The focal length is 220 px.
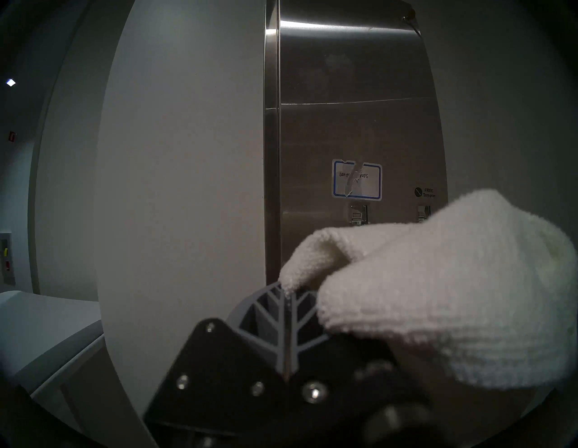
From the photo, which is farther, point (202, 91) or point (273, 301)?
point (202, 91)

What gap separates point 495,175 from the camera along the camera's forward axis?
446mm

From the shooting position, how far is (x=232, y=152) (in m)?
0.348

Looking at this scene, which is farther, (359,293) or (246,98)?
(246,98)

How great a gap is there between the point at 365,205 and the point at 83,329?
1.690 feet

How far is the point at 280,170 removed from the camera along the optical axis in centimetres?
31.4

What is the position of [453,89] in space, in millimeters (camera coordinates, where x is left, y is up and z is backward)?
(-388, 319, -432)

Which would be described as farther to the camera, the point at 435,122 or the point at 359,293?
the point at 435,122

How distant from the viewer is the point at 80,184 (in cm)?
53.5

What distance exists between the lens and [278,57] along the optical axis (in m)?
0.314

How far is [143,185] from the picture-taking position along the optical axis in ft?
1.075

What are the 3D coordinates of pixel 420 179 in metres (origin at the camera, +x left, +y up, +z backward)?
(-0.222, 0.076, -0.353)

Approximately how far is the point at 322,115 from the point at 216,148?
0.175 metres

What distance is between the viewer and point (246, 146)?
352mm

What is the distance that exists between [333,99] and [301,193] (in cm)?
16.0

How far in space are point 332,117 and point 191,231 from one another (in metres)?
0.283

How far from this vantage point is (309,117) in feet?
1.051

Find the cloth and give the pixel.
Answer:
(438, 281)
